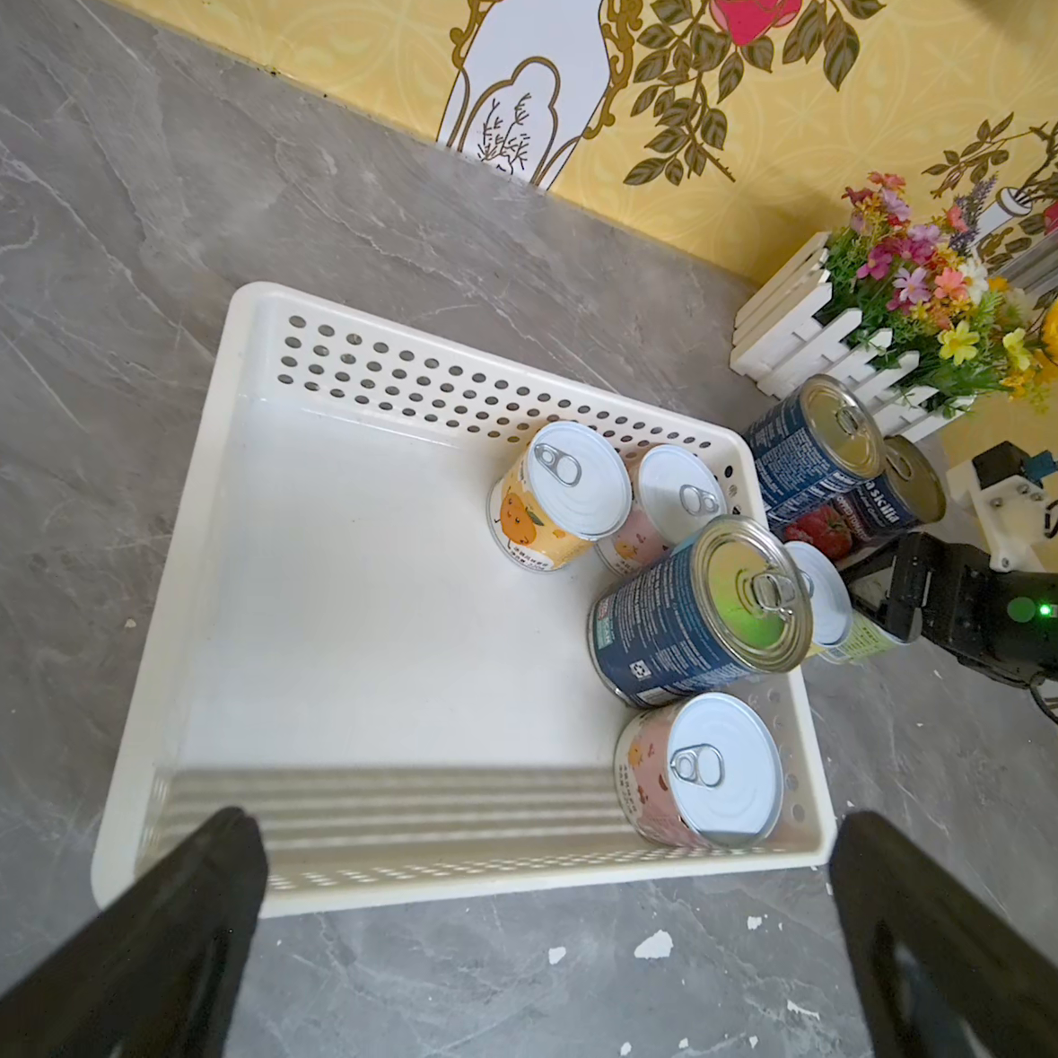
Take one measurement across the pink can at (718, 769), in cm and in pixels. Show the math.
True size ~ 9.4 cm
Endpoints: (615, 772), (780, 768)
Size in the image = sqrt((780 - 615)**2 + (772 - 768)**2) = 165 px
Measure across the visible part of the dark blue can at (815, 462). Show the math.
True size ~ 7.7 cm
Endpoints: (782, 401), (834, 496)
Size in the image = sqrt((834 - 782)**2 + (496 - 401)**2) = 108 px
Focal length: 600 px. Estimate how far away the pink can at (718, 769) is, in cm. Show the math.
Depth = focal length * true size / size in the image = 600 * 9.4 / 165 = 34.2 cm
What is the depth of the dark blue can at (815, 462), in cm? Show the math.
Depth = focal length * true size / size in the image = 600 * 7.7 / 108 = 42.8 cm
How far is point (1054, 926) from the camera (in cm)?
50.3
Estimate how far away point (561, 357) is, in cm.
51.0
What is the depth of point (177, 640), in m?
0.221
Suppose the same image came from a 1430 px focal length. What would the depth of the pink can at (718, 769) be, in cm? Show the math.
Depth = focal length * true size / size in the image = 1430 * 9.4 / 165 = 81.5 cm
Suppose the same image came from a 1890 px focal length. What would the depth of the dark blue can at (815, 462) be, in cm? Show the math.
Depth = focal length * true size / size in the image = 1890 * 7.7 / 108 = 134.8 cm
